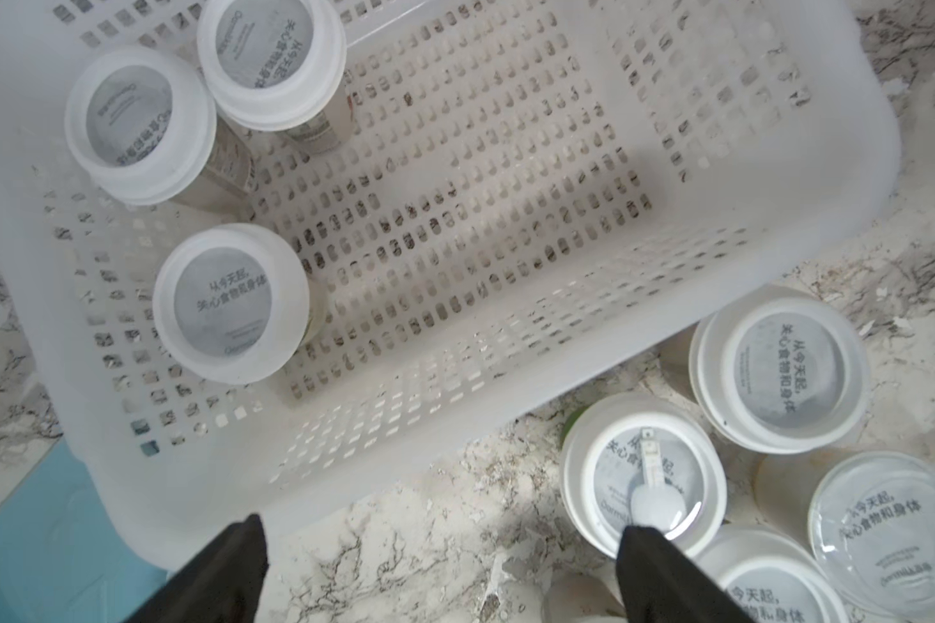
[INFO] jaw alignment to the basket at pixel (854, 129): Right: 6.2 inches, up: 2.7 inches
[INFO] the basket at pixel (854, 129) camera depth: 6.4 inches
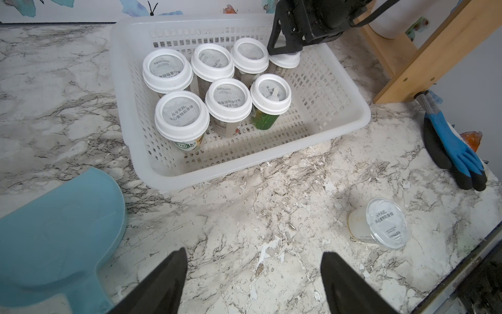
[INFO] jaw alignment to the seventh cup: Right: 2.3 inches, up: 3.7 inches
[INFO] the seventh cup camera depth: 12.5 inches
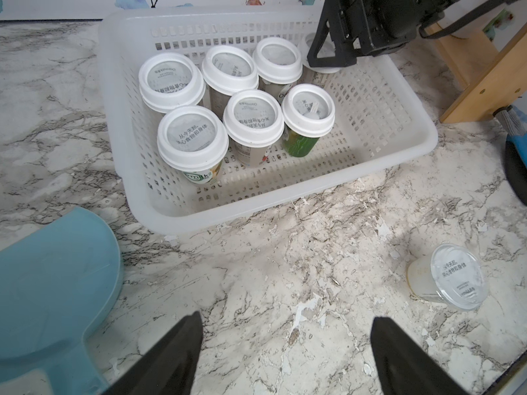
[INFO] jaw alignment to the white plastic basket at pixel (411, 136): Right: 6.3 inches, up: 1.2 inches
[INFO] the white plastic basket at pixel (411, 136) camera depth: 11.0 inches
